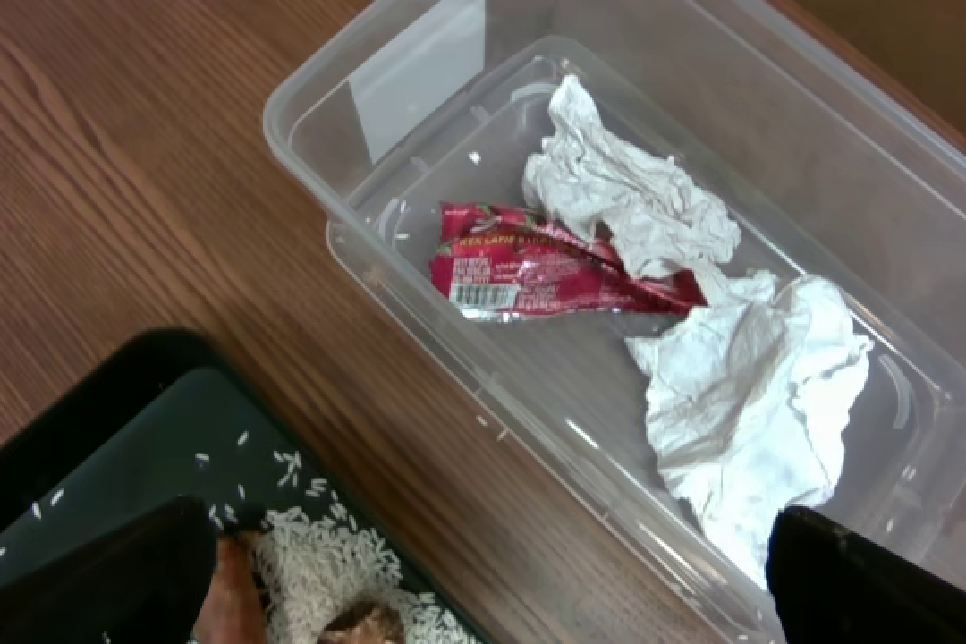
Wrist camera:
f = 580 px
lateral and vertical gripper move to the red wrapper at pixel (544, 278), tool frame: right: 3 centimeters, down: 3 centimeters
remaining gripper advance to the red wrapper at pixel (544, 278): 19 centimeters
